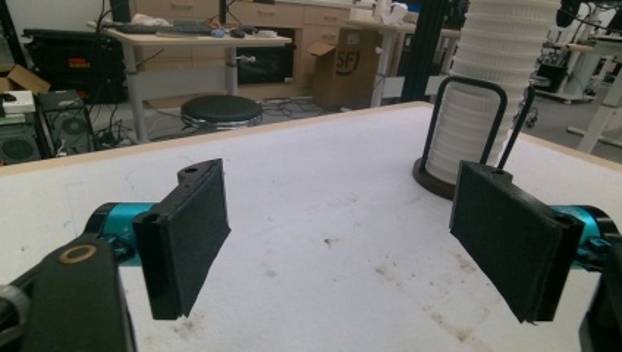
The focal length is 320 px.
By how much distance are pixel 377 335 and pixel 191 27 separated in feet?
5.33

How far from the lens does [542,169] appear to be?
1.522 ft

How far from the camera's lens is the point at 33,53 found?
2.10 m

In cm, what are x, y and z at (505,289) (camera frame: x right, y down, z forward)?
(4.9, 2.9, 7.8)

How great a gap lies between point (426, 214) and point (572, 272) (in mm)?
126

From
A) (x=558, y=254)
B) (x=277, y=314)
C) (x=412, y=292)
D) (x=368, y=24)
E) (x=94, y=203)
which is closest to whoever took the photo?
(x=558, y=254)

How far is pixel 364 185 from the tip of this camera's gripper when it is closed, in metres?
0.26

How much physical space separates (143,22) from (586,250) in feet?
5.74

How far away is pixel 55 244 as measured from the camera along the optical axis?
0.24 metres

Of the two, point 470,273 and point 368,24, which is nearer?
point 470,273

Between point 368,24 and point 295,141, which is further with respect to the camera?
point 368,24

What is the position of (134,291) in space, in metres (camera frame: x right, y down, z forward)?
(-0.117, 0.078, 0.209)

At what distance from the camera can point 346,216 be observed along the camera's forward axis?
1.016 ft

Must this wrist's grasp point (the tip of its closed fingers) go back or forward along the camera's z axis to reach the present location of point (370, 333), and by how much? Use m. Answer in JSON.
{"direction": "forward", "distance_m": 0.086}

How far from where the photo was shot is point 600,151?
244.0 centimetres

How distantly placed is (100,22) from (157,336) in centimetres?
166.5

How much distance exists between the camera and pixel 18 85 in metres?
1.83

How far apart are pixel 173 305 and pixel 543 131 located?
3.40 m

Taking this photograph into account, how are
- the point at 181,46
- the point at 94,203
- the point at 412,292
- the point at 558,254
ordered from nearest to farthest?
the point at 558,254 < the point at 412,292 < the point at 94,203 < the point at 181,46

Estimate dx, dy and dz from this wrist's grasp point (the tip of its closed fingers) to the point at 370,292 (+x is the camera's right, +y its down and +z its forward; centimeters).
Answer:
(3.3, 7.8, 11.6)

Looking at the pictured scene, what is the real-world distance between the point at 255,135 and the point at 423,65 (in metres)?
1.16

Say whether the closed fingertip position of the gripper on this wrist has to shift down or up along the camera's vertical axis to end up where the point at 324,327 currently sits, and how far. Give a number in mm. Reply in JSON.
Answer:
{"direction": "down", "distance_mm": 90}

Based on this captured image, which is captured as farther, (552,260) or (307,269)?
(307,269)

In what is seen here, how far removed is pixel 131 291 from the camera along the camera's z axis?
20.9 cm

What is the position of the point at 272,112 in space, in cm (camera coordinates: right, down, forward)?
(-29.7, -48.8, 249.9)

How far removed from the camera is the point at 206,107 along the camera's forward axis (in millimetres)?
1221

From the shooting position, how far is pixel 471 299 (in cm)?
23.1
